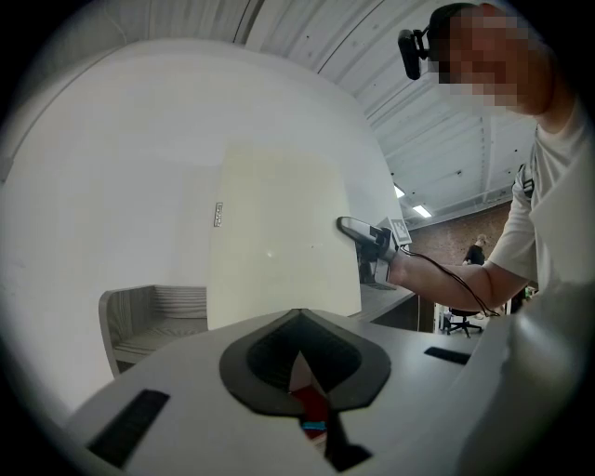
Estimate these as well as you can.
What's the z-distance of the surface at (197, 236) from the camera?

Its depth is about 22.9 cm.

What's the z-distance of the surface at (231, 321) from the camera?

Its depth is about 15.8 cm.

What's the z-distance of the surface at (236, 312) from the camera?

Its depth is about 16.3 cm.

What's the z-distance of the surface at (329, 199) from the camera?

Its depth is about 25.9 cm.

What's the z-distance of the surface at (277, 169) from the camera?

Its depth is about 23.2 cm.

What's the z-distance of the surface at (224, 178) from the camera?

Its depth is about 19.6 cm.

